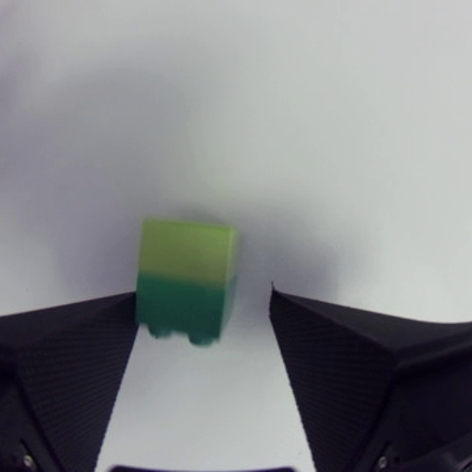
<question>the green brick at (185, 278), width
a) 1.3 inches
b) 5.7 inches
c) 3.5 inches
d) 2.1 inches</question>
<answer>a</answer>
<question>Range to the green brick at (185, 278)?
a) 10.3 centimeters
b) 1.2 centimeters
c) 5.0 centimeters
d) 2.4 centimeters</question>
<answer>a</answer>
